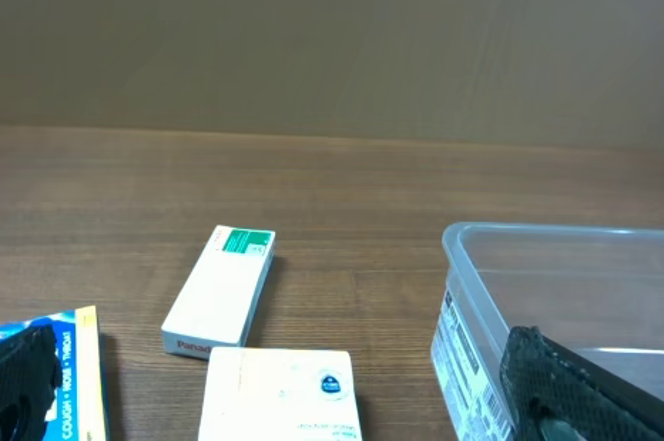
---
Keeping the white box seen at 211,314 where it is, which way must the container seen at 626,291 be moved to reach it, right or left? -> left
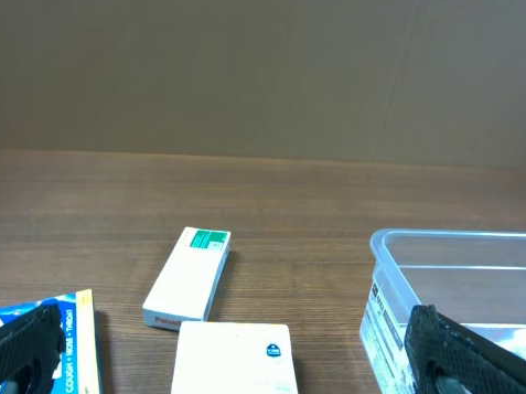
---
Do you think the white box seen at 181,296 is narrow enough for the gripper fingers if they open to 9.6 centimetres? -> Yes
